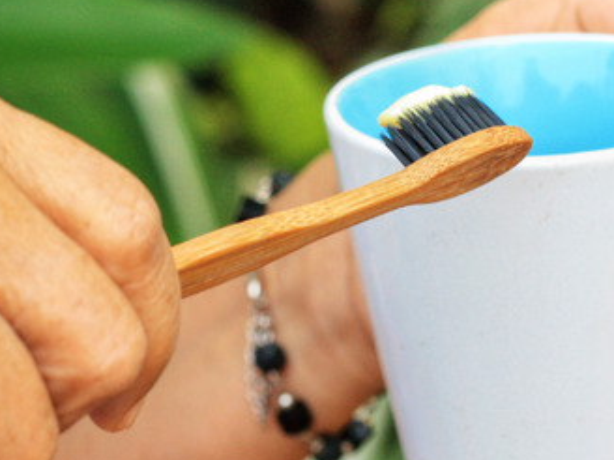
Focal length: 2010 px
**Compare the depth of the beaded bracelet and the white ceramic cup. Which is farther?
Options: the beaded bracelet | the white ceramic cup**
the beaded bracelet

